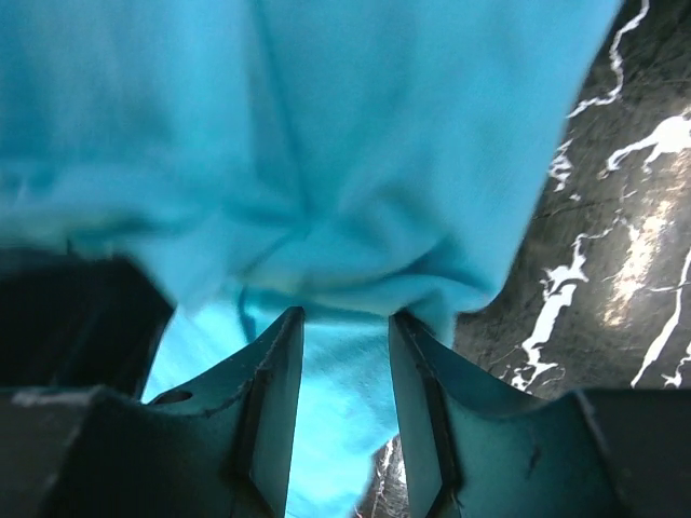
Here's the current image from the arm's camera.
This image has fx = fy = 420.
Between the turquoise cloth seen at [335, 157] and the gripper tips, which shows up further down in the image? The gripper tips.
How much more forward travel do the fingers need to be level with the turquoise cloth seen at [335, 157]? Approx. 2.2 centimetres.
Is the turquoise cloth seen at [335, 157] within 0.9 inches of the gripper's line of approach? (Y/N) N
